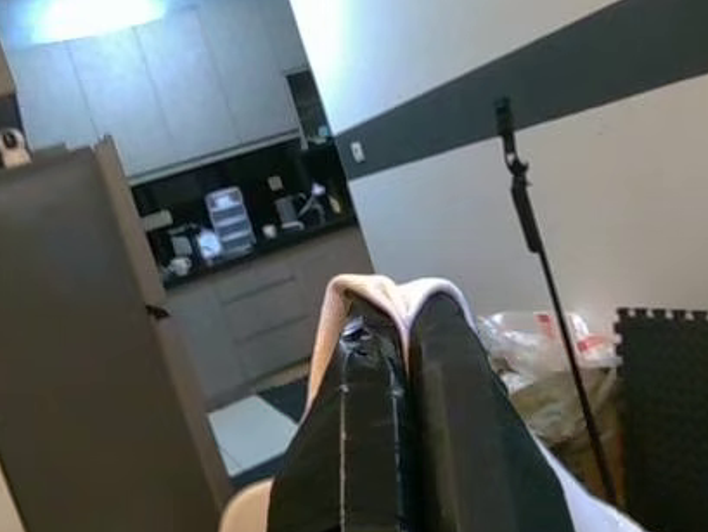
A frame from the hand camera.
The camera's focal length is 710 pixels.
Question: From this vantage point, how far off is pixel x=411, y=305?
Answer: About 9.9 cm.

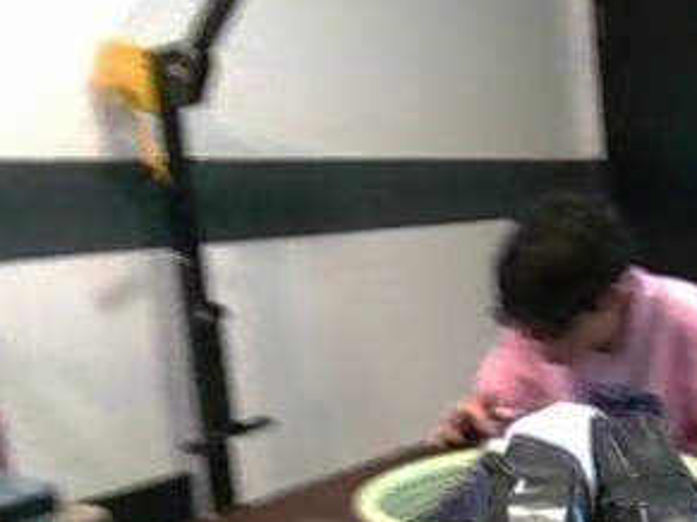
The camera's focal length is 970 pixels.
Question: From this vantage point, how far off is pixel x=688, y=338?
Answer: About 129.7 cm.

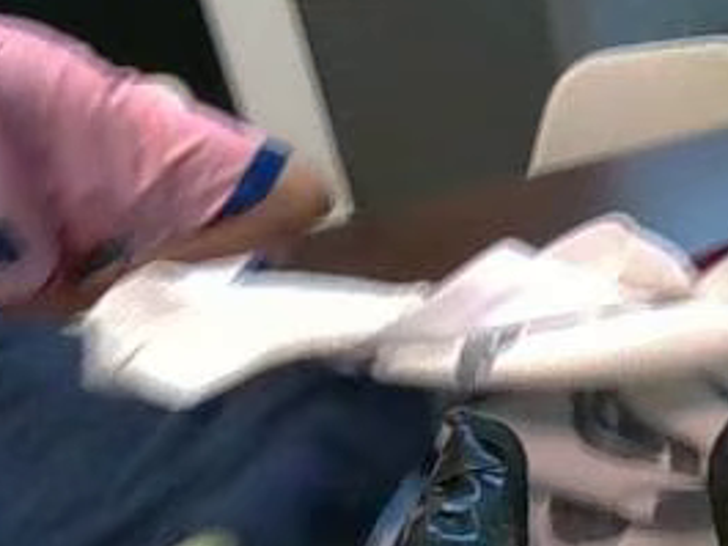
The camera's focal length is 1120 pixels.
Question: From this vantage point, how far off is pixel x=484, y=399?
Answer: About 36.7 cm.

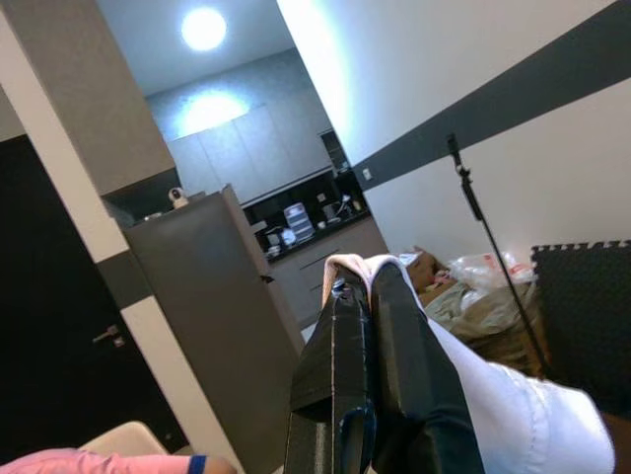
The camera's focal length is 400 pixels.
Question: From this vantage point, how far off is pixel x=353, y=333?
Answer: About 7.3 cm.

